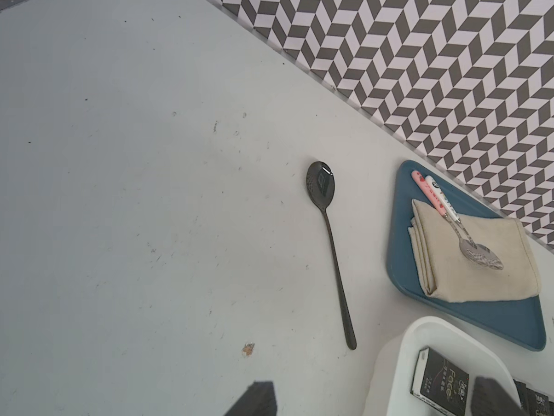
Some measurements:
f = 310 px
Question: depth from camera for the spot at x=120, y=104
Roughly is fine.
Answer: Maybe 37 cm.

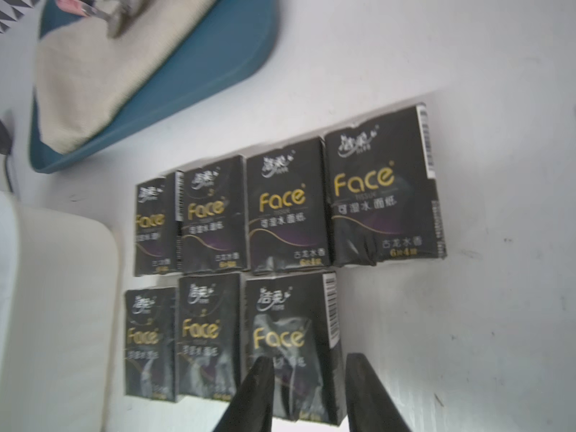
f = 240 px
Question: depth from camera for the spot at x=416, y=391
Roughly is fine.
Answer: Maybe 11 cm.

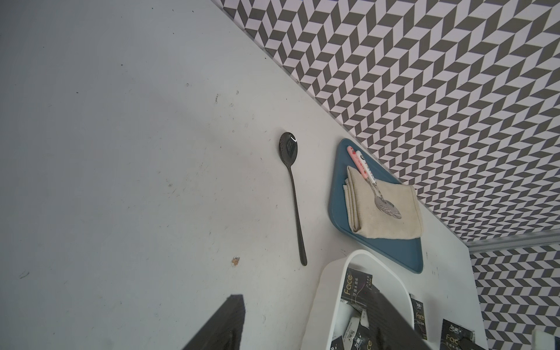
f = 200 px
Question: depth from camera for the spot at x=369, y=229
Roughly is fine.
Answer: Maybe 39 cm.

